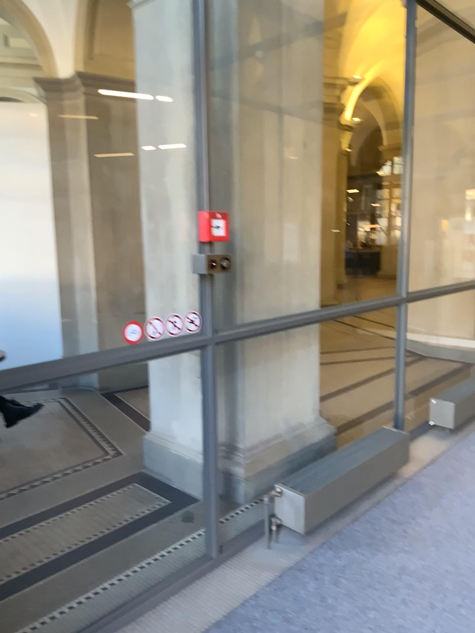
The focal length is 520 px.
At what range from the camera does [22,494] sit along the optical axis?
3.32 meters

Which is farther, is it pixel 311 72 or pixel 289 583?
pixel 311 72

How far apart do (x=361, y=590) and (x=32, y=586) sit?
1.52 m

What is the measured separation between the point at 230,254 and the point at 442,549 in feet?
6.35

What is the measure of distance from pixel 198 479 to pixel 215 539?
0.56m

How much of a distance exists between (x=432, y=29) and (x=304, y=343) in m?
2.73

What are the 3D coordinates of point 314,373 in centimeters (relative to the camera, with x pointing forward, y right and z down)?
(384, 57, 47)

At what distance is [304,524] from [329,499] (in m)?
0.22

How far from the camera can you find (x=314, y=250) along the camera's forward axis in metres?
3.71

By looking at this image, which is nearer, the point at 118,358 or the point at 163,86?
the point at 118,358

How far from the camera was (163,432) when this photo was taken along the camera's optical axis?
356 centimetres

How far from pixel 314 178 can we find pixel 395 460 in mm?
2000

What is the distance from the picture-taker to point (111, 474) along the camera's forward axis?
11.9ft

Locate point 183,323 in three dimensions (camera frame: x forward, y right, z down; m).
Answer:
(2.37, -0.24, 0.07)

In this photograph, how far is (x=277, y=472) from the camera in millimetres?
3451

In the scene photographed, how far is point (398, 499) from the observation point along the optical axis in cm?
317

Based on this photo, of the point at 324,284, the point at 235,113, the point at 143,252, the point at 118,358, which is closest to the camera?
the point at 118,358

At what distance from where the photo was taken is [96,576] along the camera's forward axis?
252 cm

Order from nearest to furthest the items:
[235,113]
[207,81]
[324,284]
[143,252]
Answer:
[207,81] < [235,113] < [143,252] < [324,284]

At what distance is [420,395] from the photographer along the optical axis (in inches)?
166

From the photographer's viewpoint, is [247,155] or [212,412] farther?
[247,155]

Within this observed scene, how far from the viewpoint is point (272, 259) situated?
133 inches

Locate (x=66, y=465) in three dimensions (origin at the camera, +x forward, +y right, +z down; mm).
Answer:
(3770, -1219, 1117)
